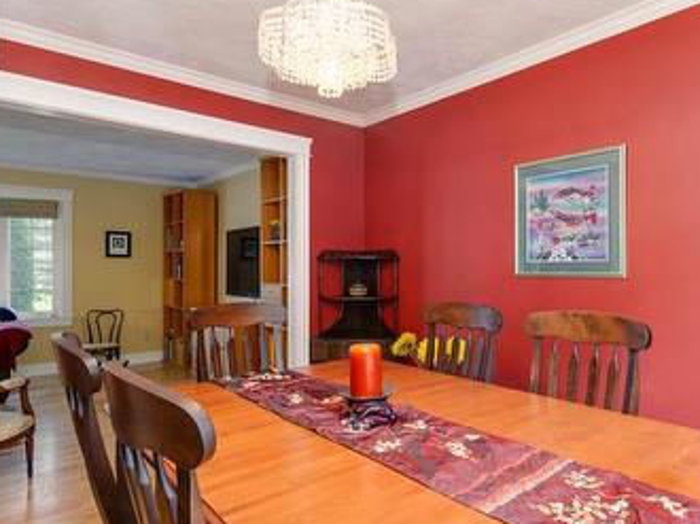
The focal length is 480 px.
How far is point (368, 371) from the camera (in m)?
1.404
